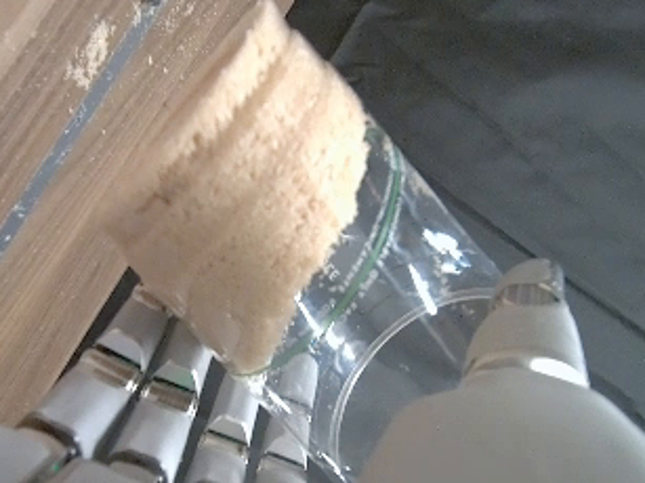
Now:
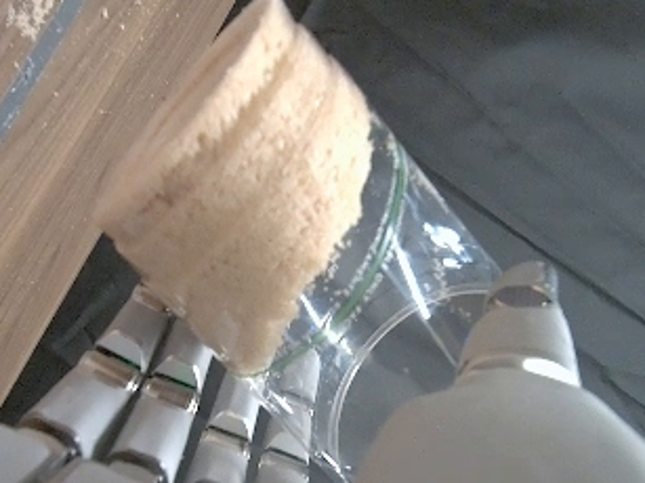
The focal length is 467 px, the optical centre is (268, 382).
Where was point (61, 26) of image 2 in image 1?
[112, 74]
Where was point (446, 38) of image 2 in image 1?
[475, 72]
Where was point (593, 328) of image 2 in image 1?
[618, 358]
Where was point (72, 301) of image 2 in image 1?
[107, 313]
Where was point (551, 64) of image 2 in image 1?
[581, 97]
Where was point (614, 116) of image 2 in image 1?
out of view
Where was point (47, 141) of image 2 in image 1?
[93, 173]
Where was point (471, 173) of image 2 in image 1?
[497, 202]
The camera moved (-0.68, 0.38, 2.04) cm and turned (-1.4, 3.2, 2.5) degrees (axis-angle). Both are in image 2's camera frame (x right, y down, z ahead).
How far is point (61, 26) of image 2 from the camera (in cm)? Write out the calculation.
Same point in image 1: (112, 74)
Lens distortion: small, but non-square pixels can throw off triangulation
Depth ≈ 25.5 cm
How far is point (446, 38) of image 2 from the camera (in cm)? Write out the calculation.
Same point in image 1: (475, 72)
Lens distortion: small, but non-square pixels can throw off triangulation
Depth ≈ 59.3 cm
